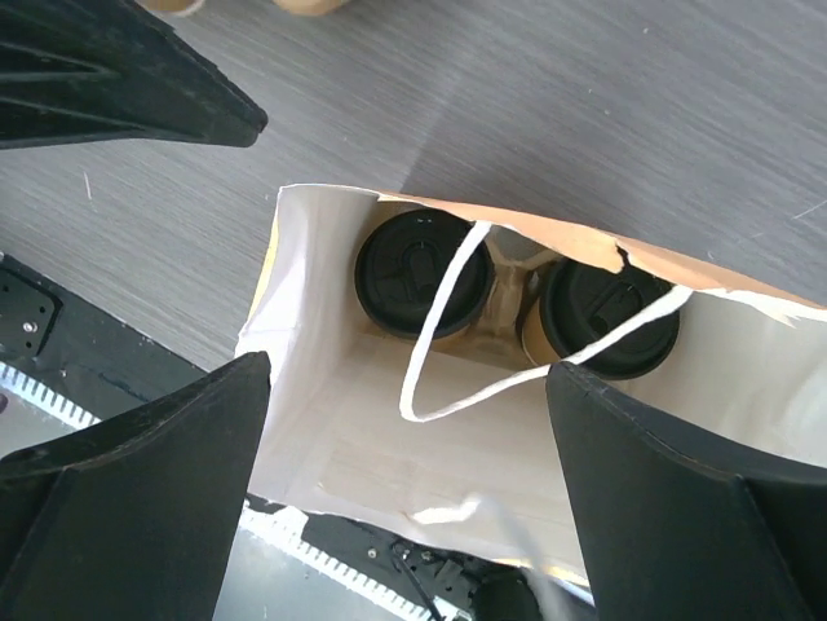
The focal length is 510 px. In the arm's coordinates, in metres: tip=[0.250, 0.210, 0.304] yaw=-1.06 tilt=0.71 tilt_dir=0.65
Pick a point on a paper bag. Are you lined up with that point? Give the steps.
Paper bag: at (742, 374)
Where the gripper would land if it went straight down: (416, 348)
Gap right in the picture ≈ 0.150 m
Gap up in the picture ≈ -0.028 m
Picture right, in the arm's axes = (cos(yaw), sin(yaw)) = (cos(-1.06), sin(-1.06)) = (0.489, -0.872)
Picture up, in the arm's axes = (-sin(yaw), cos(yaw)) = (0.872, 0.489)
Move = gap right · picture right + gap up · picture up = 0.150 · (0.489, -0.872) + (-0.028) · (0.872, 0.489) = (0.049, -0.144) m
Goal = tip + move = (0.250, 0.210) + (0.049, -0.144) = (0.299, 0.066) m
Distance to move = √(0.049² + (-0.144)²) = 0.152 m
Lined up (within 0.02 m)? 0.152 ≥ 0.02, so no
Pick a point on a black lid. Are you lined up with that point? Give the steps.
Black lid: at (406, 255)
Where the gripper would land if it went straight down: (416, 348)
Gap right in the picture ≈ -0.023 m
Gap up in the picture ≈ 0.023 m
Picture right, in the arm's axes = (cos(yaw), sin(yaw)) = (cos(-1.06), sin(-1.06)) = (0.489, -0.872)
Picture up, in the arm's axes = (-sin(yaw), cos(yaw)) = (0.872, 0.489)
Move = gap right · picture right + gap up · picture up = -0.023 · (0.489, -0.872) + 0.023 · (0.872, 0.489) = (0.009, 0.031) m
Goal = tip + move = (0.250, 0.210) + (0.009, 0.031) = (0.259, 0.241) m
Distance to move = √(0.009² + 0.031²) = 0.032 m
Lined up (within 0.02 m)? 0.032 ≥ 0.02, so no
